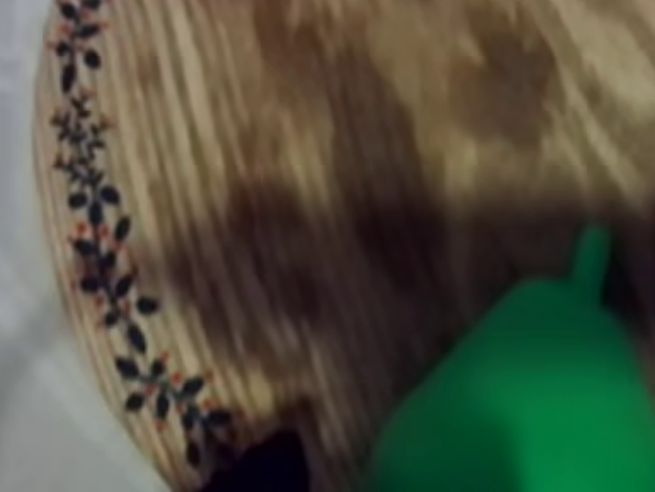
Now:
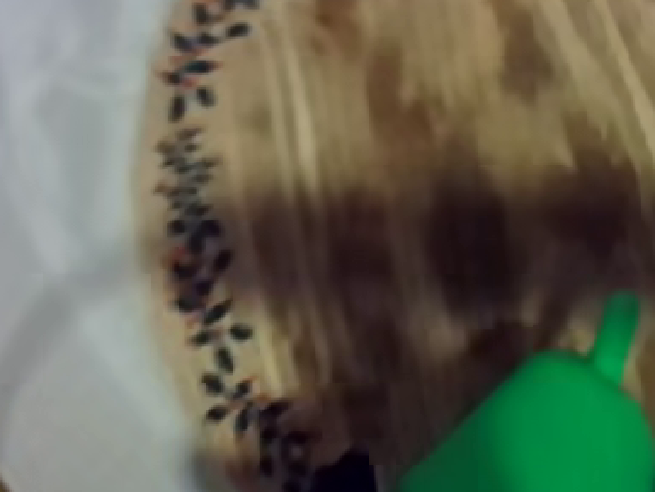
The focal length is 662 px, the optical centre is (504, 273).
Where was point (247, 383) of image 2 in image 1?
[161, 362]
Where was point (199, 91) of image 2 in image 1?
[88, 53]
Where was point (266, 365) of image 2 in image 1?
[176, 338]
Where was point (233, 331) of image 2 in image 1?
[140, 304]
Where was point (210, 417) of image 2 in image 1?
[129, 407]
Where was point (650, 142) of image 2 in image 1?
[566, 19]
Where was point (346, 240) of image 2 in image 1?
[245, 182]
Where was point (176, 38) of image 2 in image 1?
[64, 7]
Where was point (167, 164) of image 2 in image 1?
[63, 135]
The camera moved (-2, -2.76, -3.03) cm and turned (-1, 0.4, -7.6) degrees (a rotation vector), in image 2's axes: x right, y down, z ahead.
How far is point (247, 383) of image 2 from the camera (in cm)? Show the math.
Match in image 1: (161, 362)
Lens distortion: too large to triangulate
Depth by eye ≈ 20.7 cm
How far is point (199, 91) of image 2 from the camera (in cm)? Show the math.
Match in image 1: (88, 53)
Lens distortion: too large to triangulate
Depth by eye ≈ 19.8 cm
